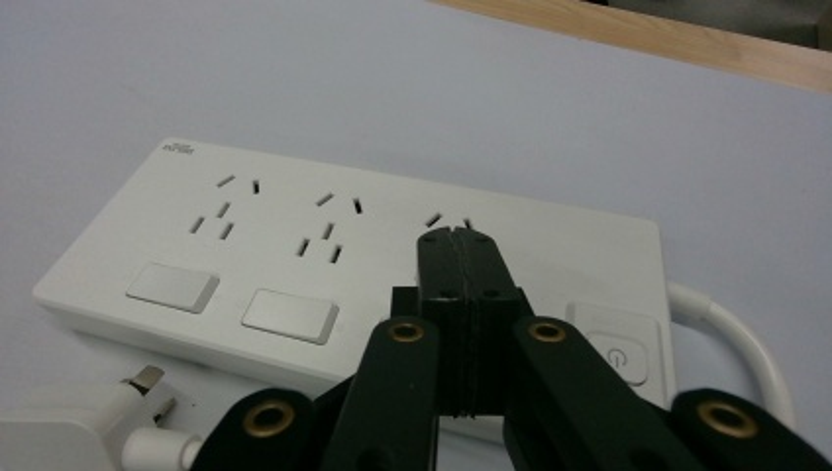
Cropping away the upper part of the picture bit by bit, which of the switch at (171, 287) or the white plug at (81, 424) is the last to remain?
The white plug.

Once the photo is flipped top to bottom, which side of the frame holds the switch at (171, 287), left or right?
Left.

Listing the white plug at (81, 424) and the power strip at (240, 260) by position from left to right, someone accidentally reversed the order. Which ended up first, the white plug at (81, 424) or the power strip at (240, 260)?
The power strip.

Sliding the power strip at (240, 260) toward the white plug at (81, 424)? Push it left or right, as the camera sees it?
Left.

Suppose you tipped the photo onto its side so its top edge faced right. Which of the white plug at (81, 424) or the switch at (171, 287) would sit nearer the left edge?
The white plug.

